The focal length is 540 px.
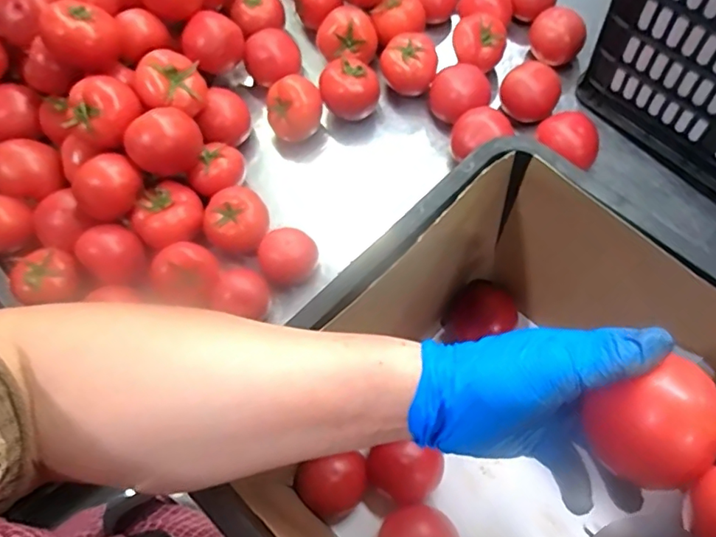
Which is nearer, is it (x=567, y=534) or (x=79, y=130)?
(x=567, y=534)

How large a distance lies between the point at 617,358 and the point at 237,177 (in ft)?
1.720

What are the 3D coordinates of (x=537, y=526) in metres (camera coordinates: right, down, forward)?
(0.173, 0.248, 0.508)

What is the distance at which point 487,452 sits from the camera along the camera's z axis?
0.303 metres

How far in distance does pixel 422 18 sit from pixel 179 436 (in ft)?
2.140

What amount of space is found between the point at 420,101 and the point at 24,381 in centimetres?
59.9

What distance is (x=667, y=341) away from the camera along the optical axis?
0.252 metres

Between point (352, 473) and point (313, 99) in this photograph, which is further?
point (313, 99)

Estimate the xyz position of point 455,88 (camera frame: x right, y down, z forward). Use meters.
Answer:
(0.124, -0.229, 0.679)

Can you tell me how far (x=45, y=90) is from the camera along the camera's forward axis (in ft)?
2.289

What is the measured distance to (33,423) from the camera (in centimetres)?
27.2

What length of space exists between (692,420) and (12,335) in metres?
0.334

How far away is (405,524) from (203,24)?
0.614 meters

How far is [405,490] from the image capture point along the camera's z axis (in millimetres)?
495

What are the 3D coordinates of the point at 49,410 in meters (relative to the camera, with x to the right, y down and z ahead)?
(-0.145, 0.067, 0.269)

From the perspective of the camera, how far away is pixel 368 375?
0.926ft

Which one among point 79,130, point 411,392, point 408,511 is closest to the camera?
point 411,392

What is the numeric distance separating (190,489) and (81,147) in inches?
18.99

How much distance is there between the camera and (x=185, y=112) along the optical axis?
63.7 cm

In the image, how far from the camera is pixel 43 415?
0.270 metres

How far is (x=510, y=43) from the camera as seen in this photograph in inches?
29.89

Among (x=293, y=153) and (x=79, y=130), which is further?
(x=293, y=153)

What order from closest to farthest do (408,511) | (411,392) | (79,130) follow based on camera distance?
(411,392)
(408,511)
(79,130)
